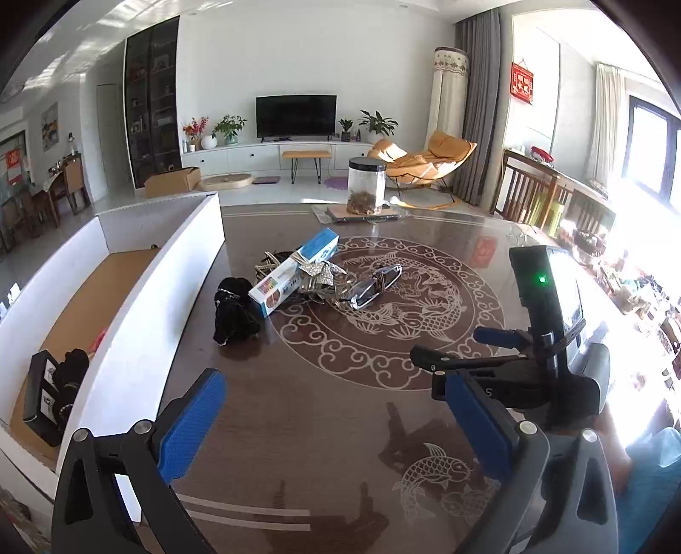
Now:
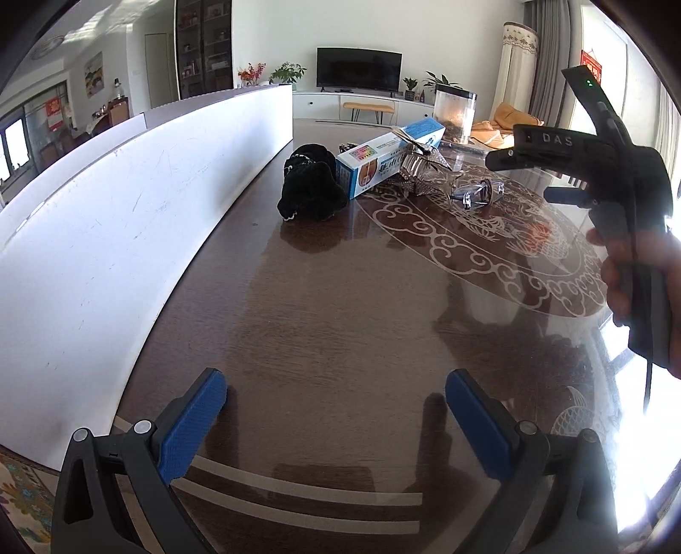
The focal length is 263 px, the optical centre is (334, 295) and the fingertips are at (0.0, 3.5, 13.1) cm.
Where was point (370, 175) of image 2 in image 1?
[276, 299]
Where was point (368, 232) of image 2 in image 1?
[276, 349]
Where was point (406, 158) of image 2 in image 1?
[304, 278]
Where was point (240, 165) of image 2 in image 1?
[186, 290]
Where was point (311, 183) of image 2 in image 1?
[232, 320]
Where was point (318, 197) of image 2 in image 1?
[238, 329]
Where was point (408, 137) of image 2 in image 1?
[303, 260]
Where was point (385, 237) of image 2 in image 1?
[287, 352]
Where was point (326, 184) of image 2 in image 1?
[242, 321]
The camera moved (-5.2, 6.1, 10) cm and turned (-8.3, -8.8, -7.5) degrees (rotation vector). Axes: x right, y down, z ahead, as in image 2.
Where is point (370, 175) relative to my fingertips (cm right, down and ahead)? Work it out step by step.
Same point in image 1: (276, 299)
Lens distortion: too large to triangulate
Depth: about 22.0 cm
Right of the camera: about 3.3 cm
Down from the camera: about -10.9 cm
From the fingertips = (right, down, depth) - fingertips = (3.3, -10.9, 22.0) - (0.0, 3.5, 13.1) = (3.3, -14.4, 8.9) cm
If I closed now, would that point be between the fingertips? no
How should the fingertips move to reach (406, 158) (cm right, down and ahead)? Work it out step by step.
Same point in image 1: (304, 278)
Lens distortion: too large to triangulate
Depth: about 21.1 cm
Right of the camera: about 6.6 cm
Down from the camera: about -12.6 cm
From the fingertips = (right, down, depth) - fingertips = (6.6, -12.6, 21.1) - (0.0, 3.5, 13.1) = (6.6, -16.1, 8.0) cm
If I closed now, would that point be between the fingertips? no
